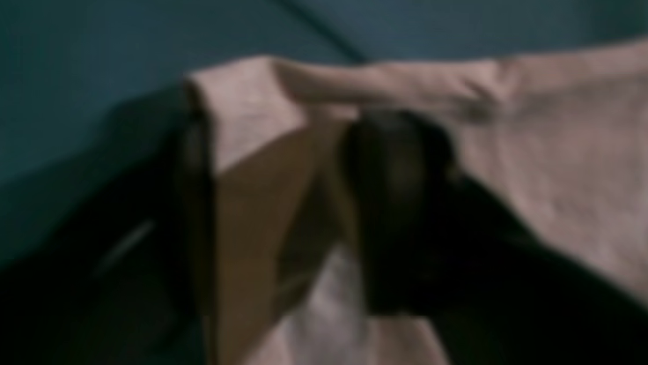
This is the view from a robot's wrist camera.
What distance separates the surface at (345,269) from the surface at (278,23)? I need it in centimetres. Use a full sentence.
The segment joining the surface at (345,269) and the surface at (278,23) has a length of 5.7cm.
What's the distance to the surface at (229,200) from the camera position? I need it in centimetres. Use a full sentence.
The distance between the lens and the surface at (229,200) is 10.3cm.
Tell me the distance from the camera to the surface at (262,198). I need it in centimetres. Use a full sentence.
From the viewpoint of this photo, the surface at (262,198) is 10.4cm away.
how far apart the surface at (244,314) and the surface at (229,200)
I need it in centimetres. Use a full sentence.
The 3D distance between the surface at (244,314) and the surface at (229,200) comes to 2.6cm.
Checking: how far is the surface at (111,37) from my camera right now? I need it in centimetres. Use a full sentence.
In camera coordinates, the surface at (111,37) has a depth of 10.3cm.
